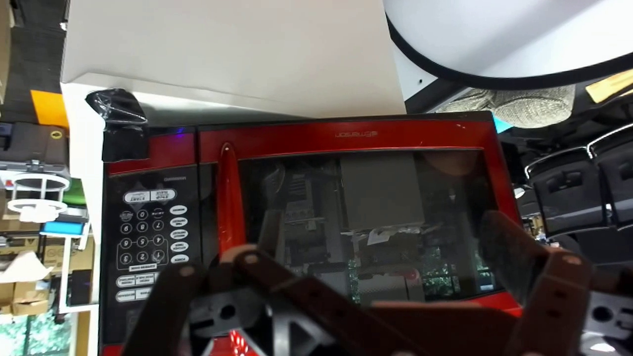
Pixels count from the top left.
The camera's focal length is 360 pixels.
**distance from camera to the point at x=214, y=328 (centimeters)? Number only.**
11.6

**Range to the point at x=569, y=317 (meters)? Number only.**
0.084

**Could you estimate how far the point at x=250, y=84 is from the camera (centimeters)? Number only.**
44.9

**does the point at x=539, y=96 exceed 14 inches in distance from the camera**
yes

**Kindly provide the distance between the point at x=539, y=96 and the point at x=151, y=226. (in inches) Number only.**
32.5

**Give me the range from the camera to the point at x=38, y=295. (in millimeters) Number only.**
2917

